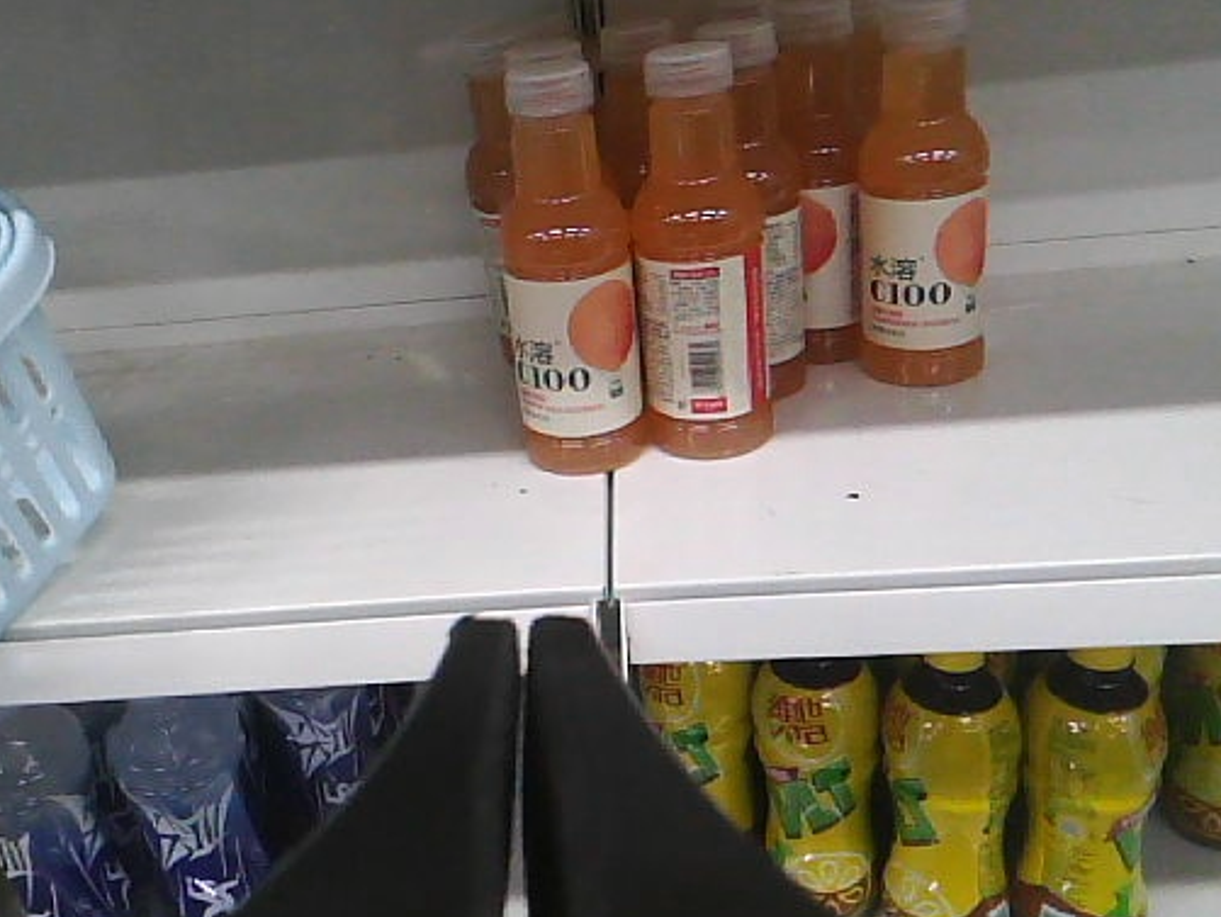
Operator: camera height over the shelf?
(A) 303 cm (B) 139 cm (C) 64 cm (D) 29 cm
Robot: D
